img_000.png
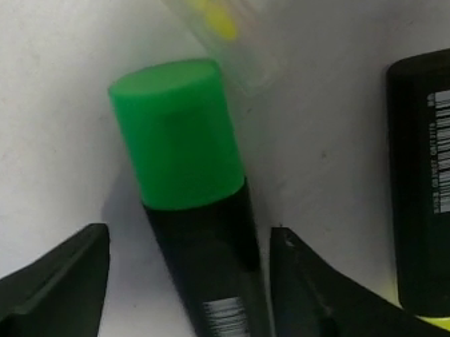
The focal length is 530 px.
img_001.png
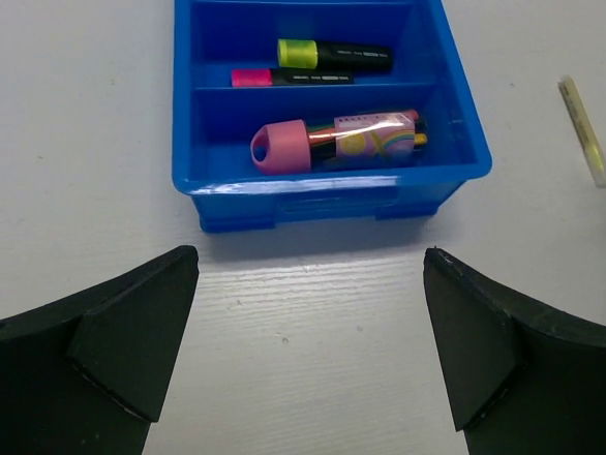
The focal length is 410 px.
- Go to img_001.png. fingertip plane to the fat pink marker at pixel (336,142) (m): 0.15
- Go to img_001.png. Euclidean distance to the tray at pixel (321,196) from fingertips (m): 0.11
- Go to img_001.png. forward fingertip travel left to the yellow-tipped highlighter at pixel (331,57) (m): 0.25
